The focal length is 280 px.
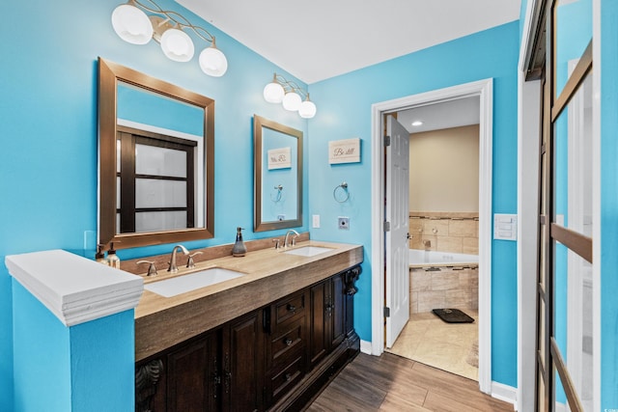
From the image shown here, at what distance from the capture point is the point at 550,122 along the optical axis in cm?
106

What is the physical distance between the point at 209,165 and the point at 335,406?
1.70m

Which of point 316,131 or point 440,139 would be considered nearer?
point 316,131

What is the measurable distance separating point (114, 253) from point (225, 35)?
61.7 inches

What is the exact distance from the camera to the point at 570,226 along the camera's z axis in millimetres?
795

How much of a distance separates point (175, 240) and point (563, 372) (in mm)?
1749

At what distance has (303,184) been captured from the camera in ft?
8.77

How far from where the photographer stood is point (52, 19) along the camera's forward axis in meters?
1.20

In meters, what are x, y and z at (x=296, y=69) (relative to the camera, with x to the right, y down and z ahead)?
(-0.11, -1.20, 2.47)

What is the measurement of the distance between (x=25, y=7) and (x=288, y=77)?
1705mm

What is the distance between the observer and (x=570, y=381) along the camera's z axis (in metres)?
0.76

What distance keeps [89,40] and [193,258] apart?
3.94 ft

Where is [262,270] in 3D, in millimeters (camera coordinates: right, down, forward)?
(-258, 356, 1548)

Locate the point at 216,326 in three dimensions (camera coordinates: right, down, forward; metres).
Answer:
(-0.40, 0.52, 1.22)

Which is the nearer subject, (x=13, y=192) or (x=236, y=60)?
(x=13, y=192)

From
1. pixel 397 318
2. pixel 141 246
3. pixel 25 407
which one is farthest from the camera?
pixel 397 318

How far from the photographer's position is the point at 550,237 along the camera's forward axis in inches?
42.0

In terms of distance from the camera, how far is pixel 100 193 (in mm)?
1325

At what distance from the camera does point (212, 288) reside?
4.05ft

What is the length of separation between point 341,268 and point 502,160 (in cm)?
132

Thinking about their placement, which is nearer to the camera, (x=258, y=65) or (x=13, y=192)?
(x=13, y=192)

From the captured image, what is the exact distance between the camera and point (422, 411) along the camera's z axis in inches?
66.8

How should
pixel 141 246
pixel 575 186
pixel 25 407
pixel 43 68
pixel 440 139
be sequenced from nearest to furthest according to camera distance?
pixel 575 186
pixel 25 407
pixel 43 68
pixel 141 246
pixel 440 139
